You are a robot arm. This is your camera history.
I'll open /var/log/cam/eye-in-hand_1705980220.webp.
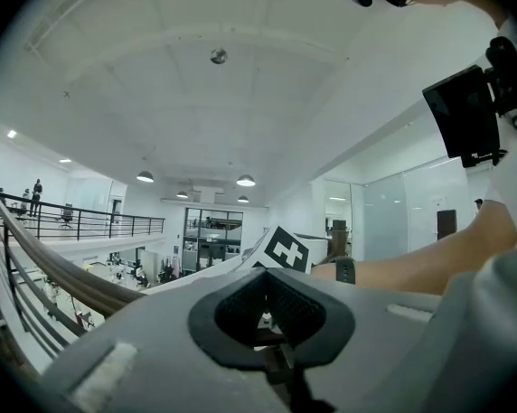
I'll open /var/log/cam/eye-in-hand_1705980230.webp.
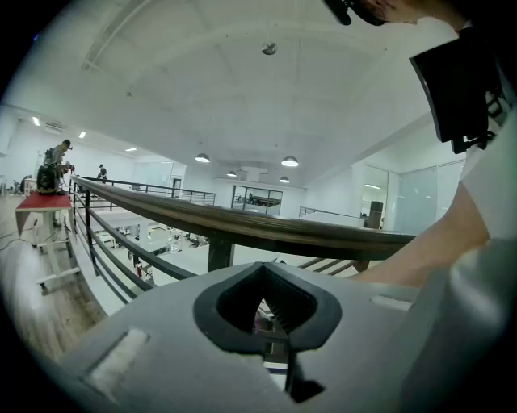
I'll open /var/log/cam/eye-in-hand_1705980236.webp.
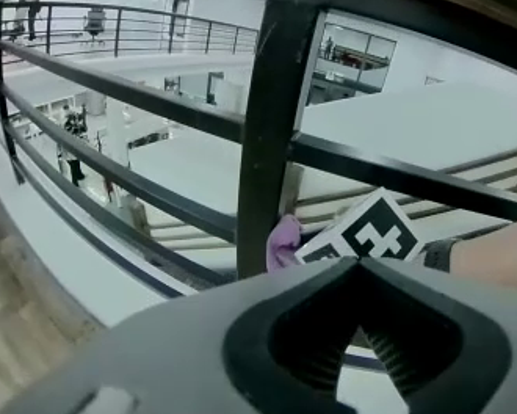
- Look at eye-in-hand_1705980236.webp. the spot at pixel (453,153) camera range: 1.30 m
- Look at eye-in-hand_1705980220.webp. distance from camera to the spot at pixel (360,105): 1.17 m
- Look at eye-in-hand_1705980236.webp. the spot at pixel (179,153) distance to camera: 2.61 m
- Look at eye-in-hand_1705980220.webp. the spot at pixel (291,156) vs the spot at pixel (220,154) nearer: The spot at pixel (291,156)
